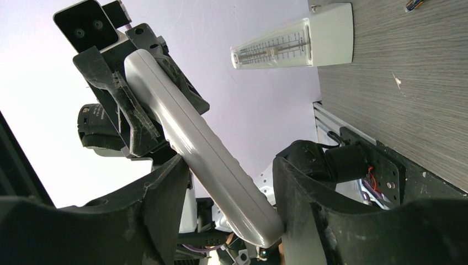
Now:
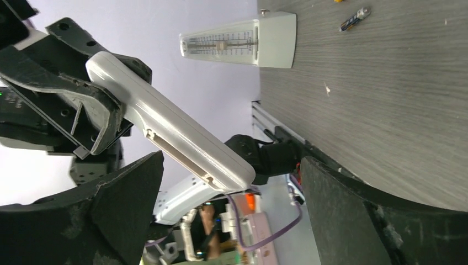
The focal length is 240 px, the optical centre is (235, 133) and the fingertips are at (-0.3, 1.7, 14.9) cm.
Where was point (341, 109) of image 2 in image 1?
[418, 102]
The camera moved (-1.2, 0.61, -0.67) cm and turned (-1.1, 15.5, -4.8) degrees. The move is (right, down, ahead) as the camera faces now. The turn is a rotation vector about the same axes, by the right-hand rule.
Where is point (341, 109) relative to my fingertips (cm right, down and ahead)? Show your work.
In image 1: (418, 102)
Lens distortion: small
Without the rotation = (418, 102) rotated by (1.1, -15.5, 4.8) degrees = (333, 113)
Disparity in x = 333 − 341 = -8 px, too small to triangulate
Depth by eye ≈ 31.8 cm
Right of the camera ≈ 14.2 cm
Down from the camera ≈ -3.3 cm
From the fingertips = (right, down, depth) − fingertips = (14.2, -3.3, 31.8) − (-0.3, 1.7, 14.9) = (14.5, -5.0, 16.9) cm
Between the fingers? no
